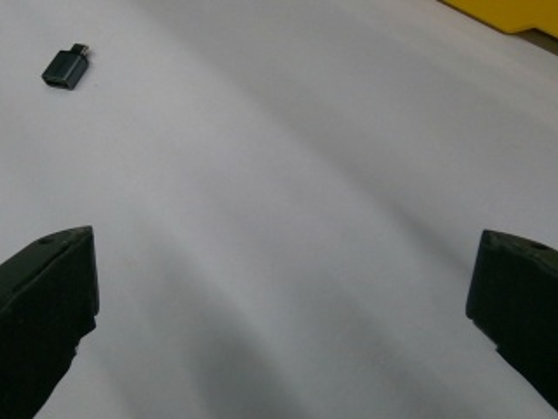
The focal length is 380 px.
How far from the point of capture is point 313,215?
14.7 cm

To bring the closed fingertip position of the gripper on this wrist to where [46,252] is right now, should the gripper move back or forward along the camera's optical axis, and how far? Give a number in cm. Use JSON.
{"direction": "back", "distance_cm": 4.5}

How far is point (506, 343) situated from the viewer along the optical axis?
0.083 meters

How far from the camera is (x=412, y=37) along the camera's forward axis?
19.6 cm

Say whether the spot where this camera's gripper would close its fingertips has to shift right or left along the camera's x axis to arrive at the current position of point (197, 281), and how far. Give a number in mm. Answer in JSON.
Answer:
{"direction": "left", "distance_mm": 27}

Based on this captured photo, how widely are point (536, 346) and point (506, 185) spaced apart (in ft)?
0.317

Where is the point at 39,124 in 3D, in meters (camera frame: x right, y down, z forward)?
(-0.110, -0.039, 0.163)

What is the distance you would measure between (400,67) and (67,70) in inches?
6.20

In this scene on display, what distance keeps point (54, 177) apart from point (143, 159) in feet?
0.125

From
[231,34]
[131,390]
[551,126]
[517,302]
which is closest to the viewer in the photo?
[517,302]

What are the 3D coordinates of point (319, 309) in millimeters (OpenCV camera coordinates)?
(14, 34, 131)

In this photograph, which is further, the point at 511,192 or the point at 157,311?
the point at 511,192

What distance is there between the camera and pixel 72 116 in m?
0.166

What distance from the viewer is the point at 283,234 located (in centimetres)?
14.3

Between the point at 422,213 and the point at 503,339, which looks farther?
the point at 422,213

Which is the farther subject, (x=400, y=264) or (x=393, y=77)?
(x=393, y=77)

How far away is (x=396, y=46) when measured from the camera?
0.192 metres

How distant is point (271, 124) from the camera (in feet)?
0.548

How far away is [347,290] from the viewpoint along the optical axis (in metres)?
0.135

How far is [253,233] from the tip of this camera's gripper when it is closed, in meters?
0.031

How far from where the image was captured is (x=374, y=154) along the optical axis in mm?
162

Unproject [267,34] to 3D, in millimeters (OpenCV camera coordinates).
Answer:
(-6, -90, 194)

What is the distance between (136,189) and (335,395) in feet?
0.343

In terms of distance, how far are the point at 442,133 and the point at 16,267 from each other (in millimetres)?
162

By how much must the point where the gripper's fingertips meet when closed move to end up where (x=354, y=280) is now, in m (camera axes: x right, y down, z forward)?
(0.028, 0.018, 0.024)

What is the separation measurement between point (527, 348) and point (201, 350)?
88 mm

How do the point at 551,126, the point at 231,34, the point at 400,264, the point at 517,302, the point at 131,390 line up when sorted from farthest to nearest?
the point at 231,34 > the point at 551,126 > the point at 400,264 > the point at 131,390 > the point at 517,302
